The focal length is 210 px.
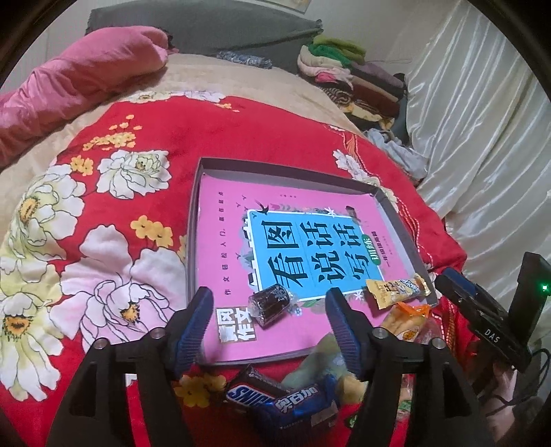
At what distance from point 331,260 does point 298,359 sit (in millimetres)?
128

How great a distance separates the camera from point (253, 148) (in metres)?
0.35

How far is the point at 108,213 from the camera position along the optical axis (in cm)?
16.3

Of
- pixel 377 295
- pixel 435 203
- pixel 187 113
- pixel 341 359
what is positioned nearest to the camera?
pixel 341 359

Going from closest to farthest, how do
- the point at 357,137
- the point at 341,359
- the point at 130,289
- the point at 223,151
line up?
the point at 341,359 < the point at 130,289 < the point at 223,151 < the point at 357,137

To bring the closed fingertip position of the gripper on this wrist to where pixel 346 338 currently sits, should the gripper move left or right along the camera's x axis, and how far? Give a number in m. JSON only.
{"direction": "right", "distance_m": 0.031}

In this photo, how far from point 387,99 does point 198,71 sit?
4.935 feet

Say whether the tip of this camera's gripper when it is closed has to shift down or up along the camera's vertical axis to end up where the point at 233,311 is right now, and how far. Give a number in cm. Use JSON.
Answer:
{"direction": "down", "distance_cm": 3.1}

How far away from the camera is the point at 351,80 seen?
1.25m

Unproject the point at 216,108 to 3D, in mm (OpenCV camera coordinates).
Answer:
(-125, -290, 409)

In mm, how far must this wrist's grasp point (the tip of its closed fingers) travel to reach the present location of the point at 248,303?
62

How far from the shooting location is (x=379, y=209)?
331 mm

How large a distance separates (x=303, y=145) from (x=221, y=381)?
422mm

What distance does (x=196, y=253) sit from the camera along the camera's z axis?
0.635ft

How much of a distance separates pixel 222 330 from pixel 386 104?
1966 mm

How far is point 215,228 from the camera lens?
21.9 cm

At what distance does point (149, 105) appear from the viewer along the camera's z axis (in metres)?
0.34

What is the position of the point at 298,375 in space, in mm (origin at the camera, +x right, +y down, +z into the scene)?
(22, 113, 143)

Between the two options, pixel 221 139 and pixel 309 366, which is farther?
pixel 221 139

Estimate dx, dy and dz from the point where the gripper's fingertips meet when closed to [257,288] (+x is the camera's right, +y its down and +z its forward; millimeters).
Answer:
(-13, 15, 65)

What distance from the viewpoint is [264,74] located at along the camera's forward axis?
1.01 meters

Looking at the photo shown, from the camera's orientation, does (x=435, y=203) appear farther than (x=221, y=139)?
Yes

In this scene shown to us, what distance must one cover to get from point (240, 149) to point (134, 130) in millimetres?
195

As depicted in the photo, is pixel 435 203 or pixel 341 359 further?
pixel 435 203

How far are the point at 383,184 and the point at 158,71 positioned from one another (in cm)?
98.9

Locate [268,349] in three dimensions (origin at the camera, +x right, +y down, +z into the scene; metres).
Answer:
(-0.003, 0.097, 0.162)

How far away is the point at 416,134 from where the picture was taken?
1.34 meters
